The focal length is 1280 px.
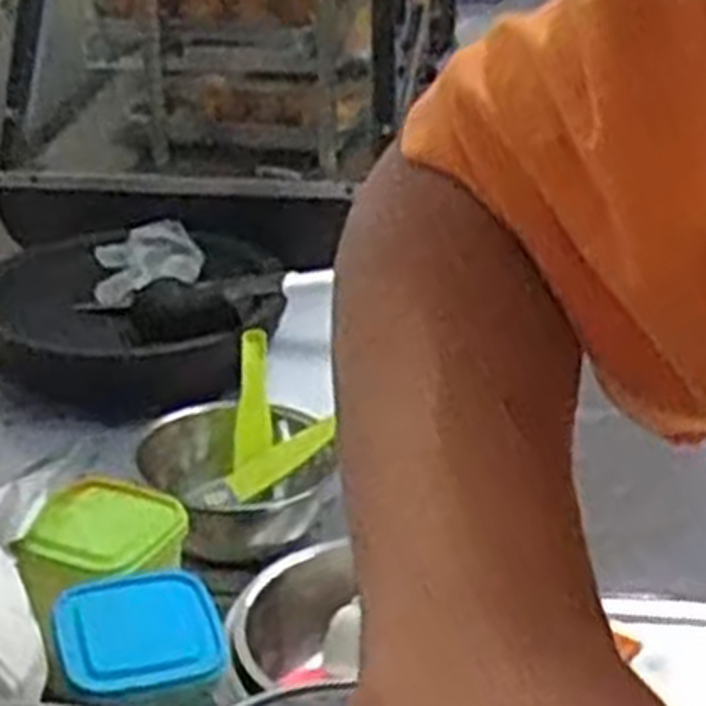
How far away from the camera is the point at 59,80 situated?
1.483 meters

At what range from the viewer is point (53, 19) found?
1.395 metres

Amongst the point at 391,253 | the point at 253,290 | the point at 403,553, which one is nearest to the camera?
the point at 403,553

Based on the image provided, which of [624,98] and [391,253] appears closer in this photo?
[624,98]

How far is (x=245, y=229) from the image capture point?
1.526 meters

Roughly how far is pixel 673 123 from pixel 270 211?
1226 millimetres

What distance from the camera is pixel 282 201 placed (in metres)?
1.532

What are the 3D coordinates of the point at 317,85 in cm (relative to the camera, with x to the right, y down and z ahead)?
(-4.3, -32.1, 154.0)

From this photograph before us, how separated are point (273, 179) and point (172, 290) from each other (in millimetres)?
210

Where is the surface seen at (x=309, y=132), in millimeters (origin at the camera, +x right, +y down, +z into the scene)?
(-54, -268, 1561)

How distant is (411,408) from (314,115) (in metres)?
1.244

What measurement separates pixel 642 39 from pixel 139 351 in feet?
3.232

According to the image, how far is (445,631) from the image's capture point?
274 mm

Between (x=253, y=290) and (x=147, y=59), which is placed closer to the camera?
(x=253, y=290)

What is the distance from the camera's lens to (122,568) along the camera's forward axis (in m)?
0.823

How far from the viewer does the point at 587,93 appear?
34.1 centimetres

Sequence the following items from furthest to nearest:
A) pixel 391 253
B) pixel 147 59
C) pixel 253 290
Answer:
pixel 147 59, pixel 253 290, pixel 391 253

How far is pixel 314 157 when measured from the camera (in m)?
1.530

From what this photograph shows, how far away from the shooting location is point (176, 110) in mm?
1568

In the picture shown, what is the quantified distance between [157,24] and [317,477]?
690mm

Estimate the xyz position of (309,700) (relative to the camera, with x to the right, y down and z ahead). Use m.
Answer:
(-0.026, 0.207, 0.764)

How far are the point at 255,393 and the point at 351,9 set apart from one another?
1.953ft
